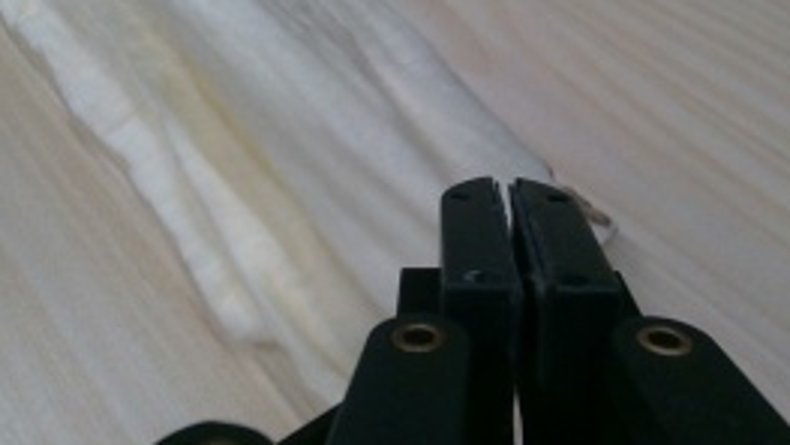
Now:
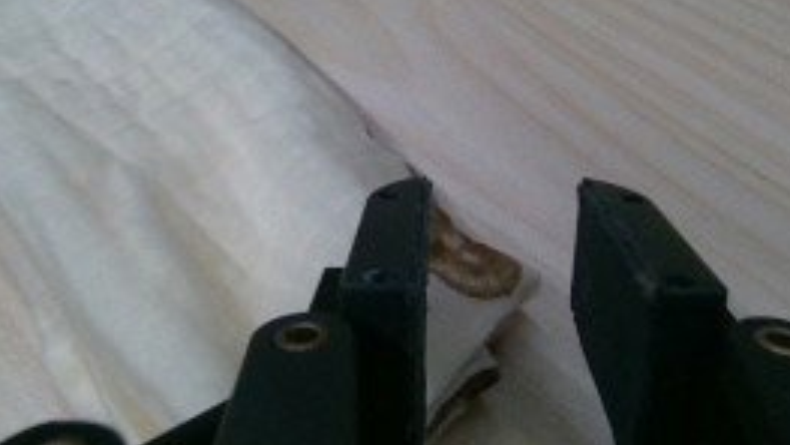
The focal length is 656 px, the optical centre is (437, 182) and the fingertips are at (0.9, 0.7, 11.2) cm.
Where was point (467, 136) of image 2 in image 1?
[543, 120]
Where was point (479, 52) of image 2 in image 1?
[552, 52]
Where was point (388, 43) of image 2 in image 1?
[473, 40]
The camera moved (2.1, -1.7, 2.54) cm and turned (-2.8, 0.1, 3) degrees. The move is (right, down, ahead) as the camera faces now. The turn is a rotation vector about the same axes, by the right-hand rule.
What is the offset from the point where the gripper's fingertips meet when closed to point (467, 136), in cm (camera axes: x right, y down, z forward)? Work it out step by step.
In image 1: (543, 120)
Lens distortion: small
Corrected for the turn = (543, 120) rotated by (2.8, -0.1, -3) degrees = (538, 82)
Shift in x = 538 - 467 = 71 px
Pixels from centre = 538 - 437 = 101 px
Depth = (focal length * move right - pixels from centre * move ahead) / shift = (656 * 2.1 - 101 * 2.54) / 71 = (1377.6 - 256.54) / 71 = 1121.06 / 71 = 15.8 cm
Right of the camera = (x - centre x) * depth / focal length = (467 - 437) * 15.8 / 656 = 0.7 cm
Down from the camera = (y - centre y) * depth / focal length = (136 - 182) * 15.8 / 656 = -1.1 cm
Offset = (right, down, depth) - fingertips = (0.7, -1.1, 15.8) - (0.9, 0.7, 11.2) = (-0.2, -1.8, 4.6) cm
Is that point where the fingertips would close? no
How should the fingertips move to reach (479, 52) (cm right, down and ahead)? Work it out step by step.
In image 1: (552, 52)
Lens distortion: small
Corrected for the turn = (552, 52) rotated by (2.8, -0.1, -3) degrees = (544, 12)
Shift in x = 544 - 479 = 65 px
Pixels from centre = 544 - 437 = 107 px
Depth = (focal length * move right - pixels from centre * move ahead) / shift = (656 * 2.1 - 107 * 2.54) / 65 = (1377.6 - 271.78) / 65 = 1105.82 / 65 = 17.0 cm
Right of the camera = (x - centre x) * depth / focal length = (479 - 437) * 17.0 / 656 = 1.1 cm
Down from the camera = (y - centre y) * depth / focal length = (52 - 182) * 17.0 / 656 = -3.4 cm
Offset = (right, down, depth) - fingertips = (1.1, -3.4, 17.0) - (0.9, 0.7, 11.2) = (0.2, -4.1, 5.8) cm
Is that point where the fingertips would close? no
